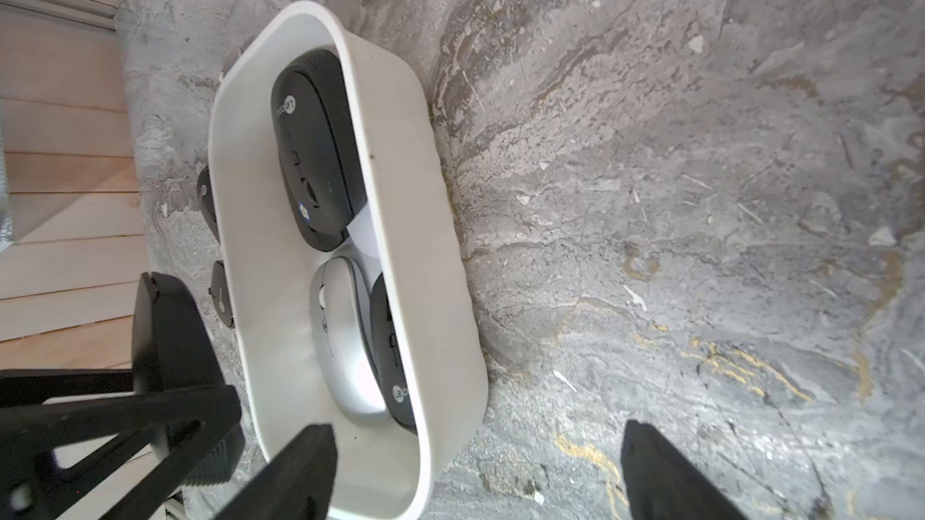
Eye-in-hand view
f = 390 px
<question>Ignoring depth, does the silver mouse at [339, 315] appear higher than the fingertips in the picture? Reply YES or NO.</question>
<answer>YES.</answer>
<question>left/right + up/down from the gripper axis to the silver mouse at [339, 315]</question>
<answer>Left: 3.7 inches, down: 3.0 inches.</answer>
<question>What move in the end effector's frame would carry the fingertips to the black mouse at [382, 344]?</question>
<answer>Left: 2.2 inches, down: 2.6 inches, forward: 4.0 inches.</answer>
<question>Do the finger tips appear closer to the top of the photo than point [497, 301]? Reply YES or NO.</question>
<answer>NO.</answer>
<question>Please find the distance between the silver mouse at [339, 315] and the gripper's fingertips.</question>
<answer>7.3 inches.</answer>
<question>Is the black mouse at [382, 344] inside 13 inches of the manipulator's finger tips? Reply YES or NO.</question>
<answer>YES.</answer>
